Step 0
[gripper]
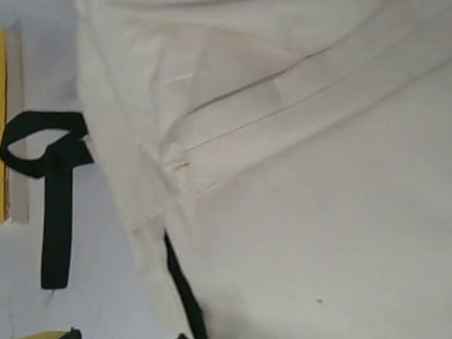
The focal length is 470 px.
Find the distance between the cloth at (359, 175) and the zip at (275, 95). ~6.4 centimetres
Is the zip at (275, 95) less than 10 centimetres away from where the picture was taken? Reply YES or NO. NO
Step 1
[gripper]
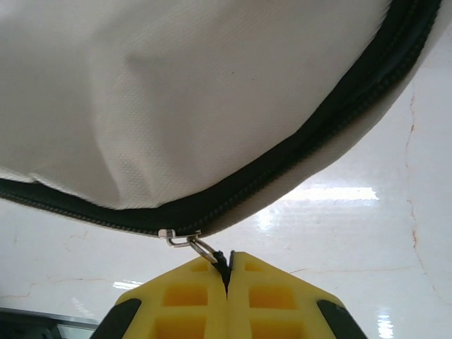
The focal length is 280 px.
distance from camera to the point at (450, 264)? ~18.5 centimetres
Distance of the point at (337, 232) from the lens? ~19.4 centimetres
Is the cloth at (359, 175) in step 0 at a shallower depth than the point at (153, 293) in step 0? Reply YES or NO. YES
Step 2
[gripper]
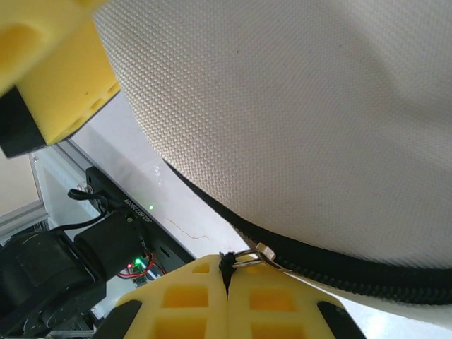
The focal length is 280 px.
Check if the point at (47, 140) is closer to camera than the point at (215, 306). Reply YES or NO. NO
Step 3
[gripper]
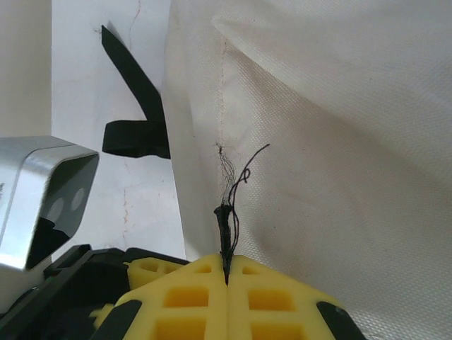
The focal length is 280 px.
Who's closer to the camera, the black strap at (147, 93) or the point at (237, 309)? the point at (237, 309)
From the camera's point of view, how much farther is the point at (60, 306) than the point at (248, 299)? ~4.6 centimetres
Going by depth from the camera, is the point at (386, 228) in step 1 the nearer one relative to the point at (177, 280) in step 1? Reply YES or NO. NO
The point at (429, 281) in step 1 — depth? ~19.3 centimetres
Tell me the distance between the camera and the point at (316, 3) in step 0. ~25.0 centimetres
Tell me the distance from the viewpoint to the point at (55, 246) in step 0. ~44.1 centimetres
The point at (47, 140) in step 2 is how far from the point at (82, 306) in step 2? ~22.5 centimetres
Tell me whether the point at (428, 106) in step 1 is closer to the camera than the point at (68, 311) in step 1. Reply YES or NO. YES
